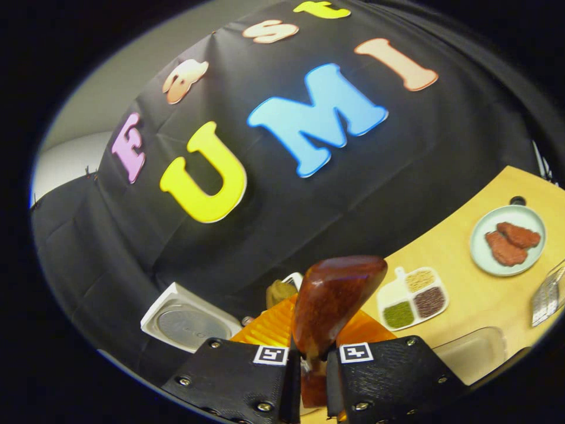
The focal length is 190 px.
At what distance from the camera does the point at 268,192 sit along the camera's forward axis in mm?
601

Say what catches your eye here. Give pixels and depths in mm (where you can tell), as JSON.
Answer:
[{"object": "clear rice tray", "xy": [471, 350]}, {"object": "wooden table", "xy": [462, 265], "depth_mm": 261}, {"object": "metal rack", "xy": [548, 291]}]

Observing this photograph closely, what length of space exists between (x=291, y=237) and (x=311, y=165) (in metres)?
0.274

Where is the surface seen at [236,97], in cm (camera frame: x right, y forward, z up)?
(-16.9, 51.5, 42.9)

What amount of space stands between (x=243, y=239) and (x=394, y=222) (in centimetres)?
52.5

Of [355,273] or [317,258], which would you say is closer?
[355,273]

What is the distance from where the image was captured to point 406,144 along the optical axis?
455mm

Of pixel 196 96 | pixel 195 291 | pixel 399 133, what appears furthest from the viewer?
pixel 195 291

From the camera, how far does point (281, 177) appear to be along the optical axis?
57.8cm

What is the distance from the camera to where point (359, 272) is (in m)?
0.058

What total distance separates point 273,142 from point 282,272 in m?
0.514

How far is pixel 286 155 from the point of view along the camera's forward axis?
553 mm

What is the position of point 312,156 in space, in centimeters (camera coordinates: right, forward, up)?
(8.6, 53.9, 18.8)

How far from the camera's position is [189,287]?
30.34 inches

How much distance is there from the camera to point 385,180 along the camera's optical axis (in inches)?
20.10

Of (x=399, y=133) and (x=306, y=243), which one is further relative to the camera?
(x=306, y=243)

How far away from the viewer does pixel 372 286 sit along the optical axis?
0.188 feet

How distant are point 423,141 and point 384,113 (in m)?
0.161
